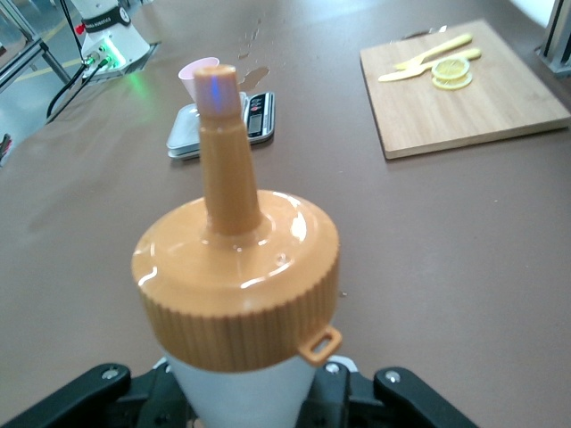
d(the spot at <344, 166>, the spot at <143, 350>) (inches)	14.6
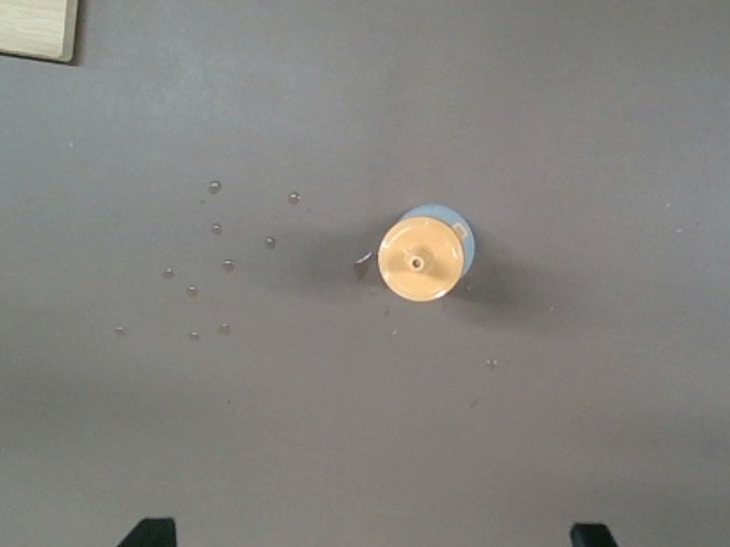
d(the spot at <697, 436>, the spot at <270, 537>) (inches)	15.4
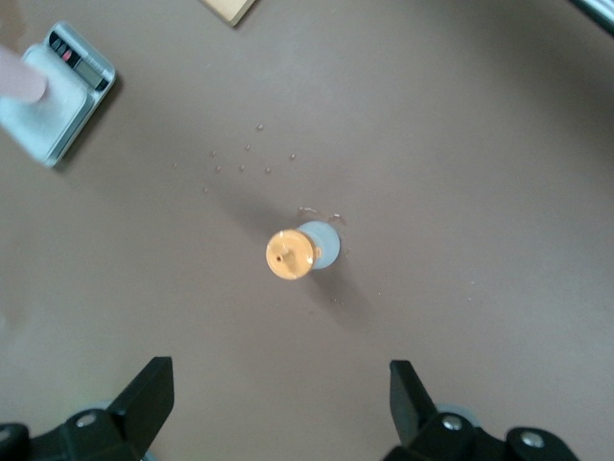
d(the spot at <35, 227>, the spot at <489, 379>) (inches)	31.1
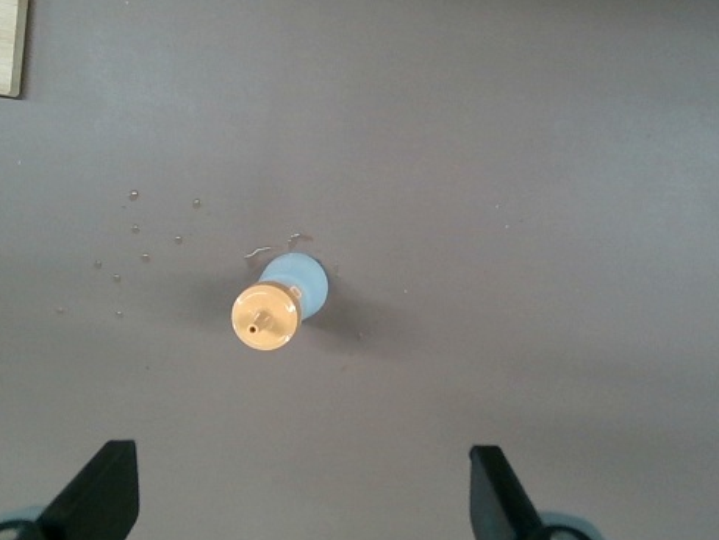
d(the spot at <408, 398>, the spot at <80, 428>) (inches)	14.6
